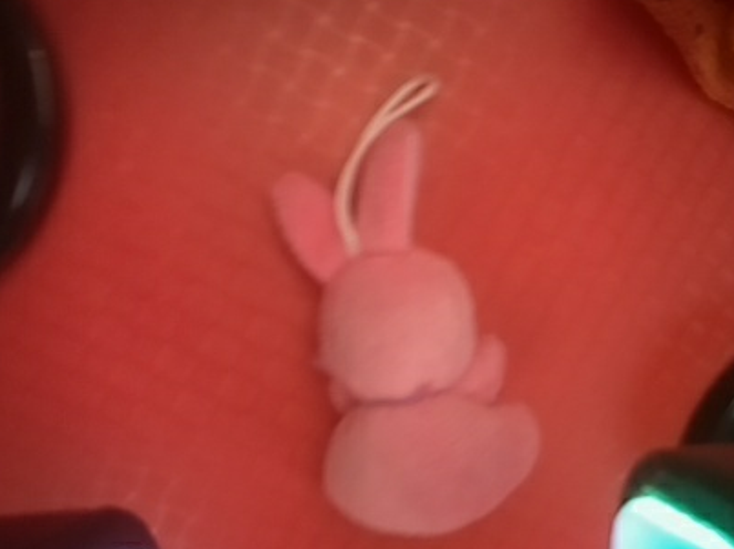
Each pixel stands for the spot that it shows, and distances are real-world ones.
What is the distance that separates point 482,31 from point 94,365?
0.118m

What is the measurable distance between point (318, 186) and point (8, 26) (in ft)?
0.221

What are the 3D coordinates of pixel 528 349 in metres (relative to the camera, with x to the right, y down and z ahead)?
(0.042, 0.019, 0.153)

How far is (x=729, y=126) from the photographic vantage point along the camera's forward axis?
15.2cm

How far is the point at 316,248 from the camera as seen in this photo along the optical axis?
0.128 meters

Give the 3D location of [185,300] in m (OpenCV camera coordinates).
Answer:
(-0.042, 0.006, 0.140)

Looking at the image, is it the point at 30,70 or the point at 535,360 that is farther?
the point at 535,360

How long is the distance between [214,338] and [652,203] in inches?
4.52

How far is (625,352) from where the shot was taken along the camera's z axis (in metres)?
0.157

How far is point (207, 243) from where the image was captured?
0.457ft

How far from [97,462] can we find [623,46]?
162 mm

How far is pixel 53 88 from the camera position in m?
0.127

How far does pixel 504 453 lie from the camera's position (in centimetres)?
12.5

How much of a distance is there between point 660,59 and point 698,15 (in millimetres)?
17

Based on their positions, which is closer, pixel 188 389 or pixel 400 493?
pixel 400 493

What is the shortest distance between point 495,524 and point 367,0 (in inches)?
5.35

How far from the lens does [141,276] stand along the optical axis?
0.138m

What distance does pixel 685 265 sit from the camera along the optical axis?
6.14 inches

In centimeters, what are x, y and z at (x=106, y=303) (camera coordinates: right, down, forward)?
(-5.9, 0.6, 13.8)

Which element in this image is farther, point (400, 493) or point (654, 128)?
point (654, 128)

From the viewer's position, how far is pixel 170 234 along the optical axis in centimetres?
13.8
